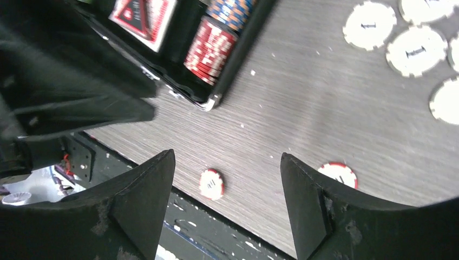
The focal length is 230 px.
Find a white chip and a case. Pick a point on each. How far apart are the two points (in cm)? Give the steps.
White chip: pixel (372, 20), depth ~ 20.1 cm
Case: pixel (159, 64), depth ~ 28.0 cm
Offset across the image ~ 20.8 cm
Depth offset = 28.0 - 20.1 = 7.9 cm
Straight-line distance = sqrt(offset across the image**2 + depth offset**2) = sqrt(20.8**2 + 7.9**2) = 22.2 cm
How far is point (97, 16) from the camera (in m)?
0.316
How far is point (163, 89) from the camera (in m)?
0.326
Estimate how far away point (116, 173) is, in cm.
40.7
